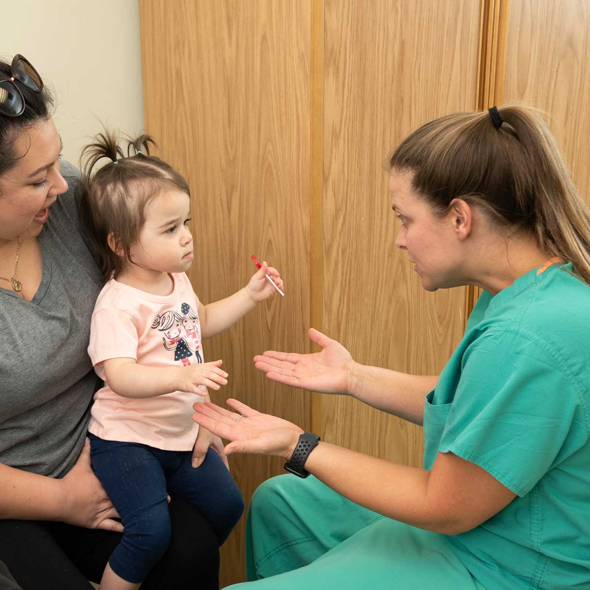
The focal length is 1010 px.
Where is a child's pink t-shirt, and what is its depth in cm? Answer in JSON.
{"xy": [150, 348], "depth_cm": 147.1}
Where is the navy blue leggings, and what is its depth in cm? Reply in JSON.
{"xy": [149, 493], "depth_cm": 144.2}
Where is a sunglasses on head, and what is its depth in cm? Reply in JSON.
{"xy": [7, 92], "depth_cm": 130.0}
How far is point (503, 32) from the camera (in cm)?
176.2
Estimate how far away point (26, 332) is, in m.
1.38
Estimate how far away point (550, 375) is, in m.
1.16
